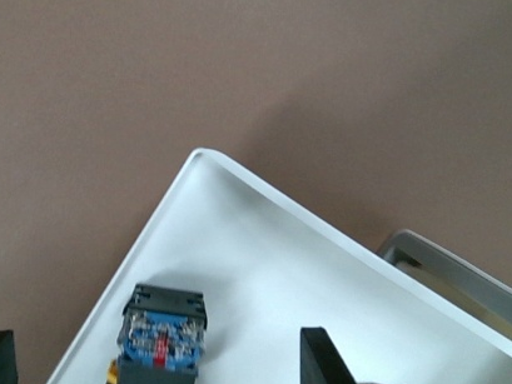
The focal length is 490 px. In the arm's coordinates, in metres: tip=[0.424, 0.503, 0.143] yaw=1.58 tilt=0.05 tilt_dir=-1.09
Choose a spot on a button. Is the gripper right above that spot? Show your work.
Button: pixel (157, 353)
Going straight down, the gripper lands at: (170, 273)
Gap right in the picture ≈ -0.005 m
Gap up in the picture ≈ -0.028 m
Picture right, in the arm's axes = (cos(yaw), sin(yaw)) = (cos(1.58), sin(1.58)) = (-0.009, 1.000)
Picture up, in the arm's axes = (-sin(yaw), cos(yaw)) = (-1.000, -0.009)
Move = gap right × picture right + gap up × picture up = -0.005 × (-0.009, 1.000) + (-0.028) × (-1.000, -0.009) = (0.028, -0.005) m
Target = tip + move = (0.424, 0.503) + (0.028, -0.005) = (0.452, 0.498) m
Distance to move = √(0.028² + (-0.005)²) = 0.028 m
Lined up (within 0.02 m)? 0.028 ≥ 0.02, so no
